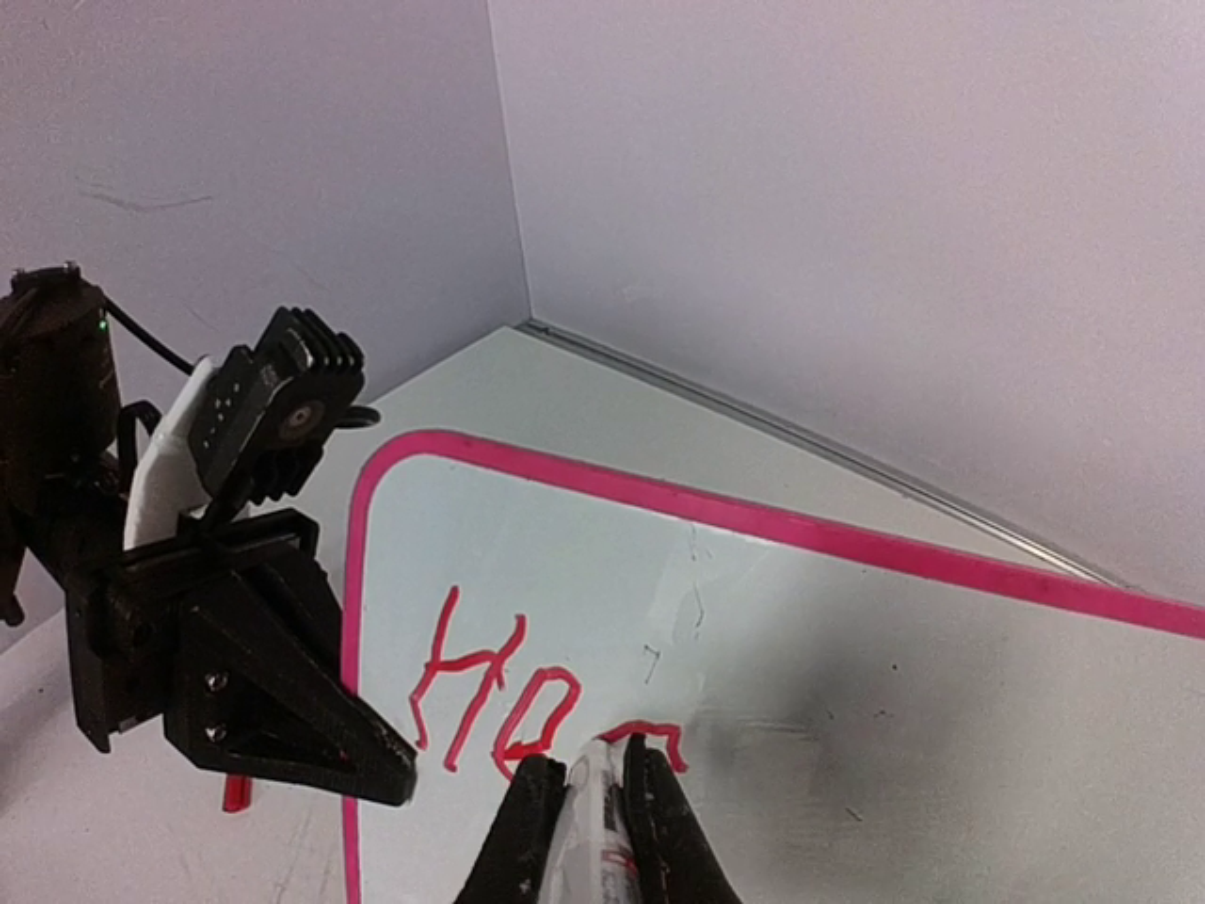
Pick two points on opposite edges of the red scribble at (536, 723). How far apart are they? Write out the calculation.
Real size ≈ 1.1 cm
Endpoints: (513, 709), (554, 734)
Apparent size = √((554 − 513)² + (734 − 709)²) = 48 px
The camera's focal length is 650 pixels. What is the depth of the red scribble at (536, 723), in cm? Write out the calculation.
Distance from the camera = focal length × real size / apparent size = 650 × 1.1 / 48 = 14.9 cm
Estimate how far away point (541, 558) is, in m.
0.143
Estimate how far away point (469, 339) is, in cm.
73.8
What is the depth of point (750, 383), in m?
0.604
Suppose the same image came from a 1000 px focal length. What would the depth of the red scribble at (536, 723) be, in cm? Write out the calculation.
Distance from the camera = focal length × real size / apparent size = 1000 × 1.1 / 48 = 22.9 cm
